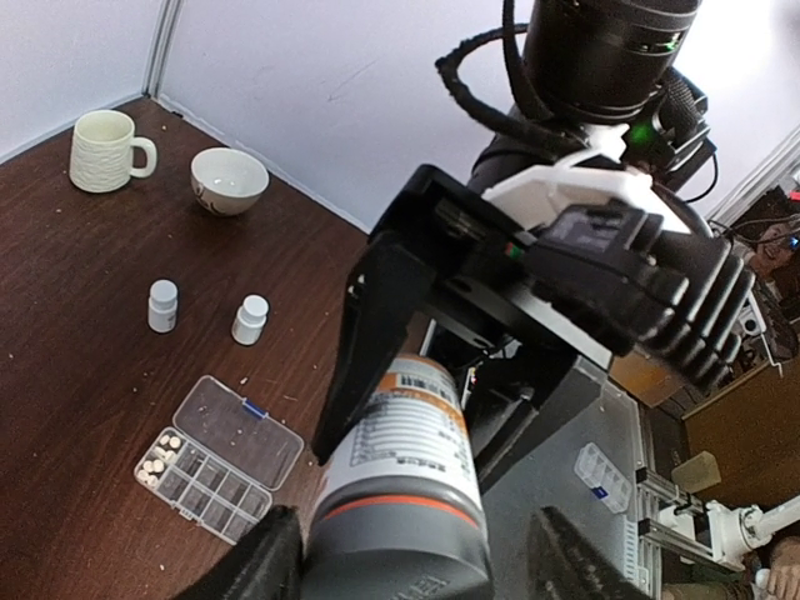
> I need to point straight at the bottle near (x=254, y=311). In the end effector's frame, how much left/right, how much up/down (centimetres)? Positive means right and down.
-17.7, 9.3
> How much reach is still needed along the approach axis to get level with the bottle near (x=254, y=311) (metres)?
0.336
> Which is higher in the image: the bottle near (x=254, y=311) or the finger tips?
the bottle near (x=254, y=311)
